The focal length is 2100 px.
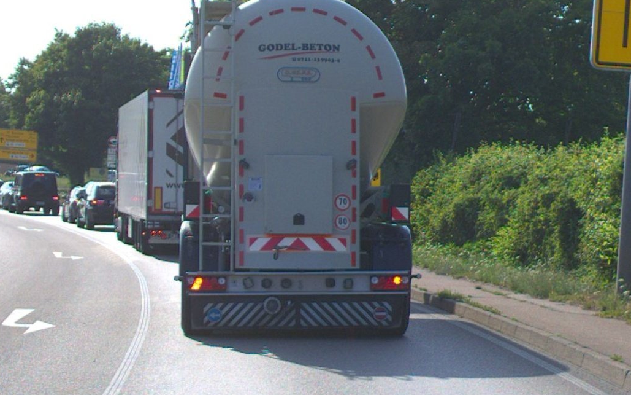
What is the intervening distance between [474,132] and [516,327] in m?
33.5

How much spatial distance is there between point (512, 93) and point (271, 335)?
1542 inches

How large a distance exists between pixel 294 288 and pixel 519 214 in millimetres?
18341

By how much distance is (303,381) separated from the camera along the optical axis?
17751 millimetres

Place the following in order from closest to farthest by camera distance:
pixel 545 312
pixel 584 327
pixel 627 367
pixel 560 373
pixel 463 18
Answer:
pixel 627 367
pixel 560 373
pixel 584 327
pixel 545 312
pixel 463 18

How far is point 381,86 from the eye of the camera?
2277 centimetres

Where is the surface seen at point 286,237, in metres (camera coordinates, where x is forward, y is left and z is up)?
(22.46, 0.31, -0.42)

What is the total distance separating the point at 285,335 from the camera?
23390mm

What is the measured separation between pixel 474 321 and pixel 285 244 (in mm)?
4574

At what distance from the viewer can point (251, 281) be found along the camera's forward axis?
22.4 meters

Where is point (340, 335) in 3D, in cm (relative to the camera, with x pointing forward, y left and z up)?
(2353, -27, -153)

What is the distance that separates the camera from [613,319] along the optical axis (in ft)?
80.6

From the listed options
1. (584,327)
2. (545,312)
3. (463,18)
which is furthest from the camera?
(463,18)

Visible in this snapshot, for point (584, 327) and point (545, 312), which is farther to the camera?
point (545, 312)

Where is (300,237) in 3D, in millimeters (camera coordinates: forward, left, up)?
(22459, 164, -425)

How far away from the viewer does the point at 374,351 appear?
21.6 m

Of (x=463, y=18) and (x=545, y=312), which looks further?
(x=463, y=18)

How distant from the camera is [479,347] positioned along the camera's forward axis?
861 inches

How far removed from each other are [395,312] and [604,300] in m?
6.65

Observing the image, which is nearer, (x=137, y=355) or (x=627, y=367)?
(x=627, y=367)

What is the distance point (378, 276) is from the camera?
2236 centimetres

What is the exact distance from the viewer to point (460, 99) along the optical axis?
5756 centimetres

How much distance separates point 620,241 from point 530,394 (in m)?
13.4
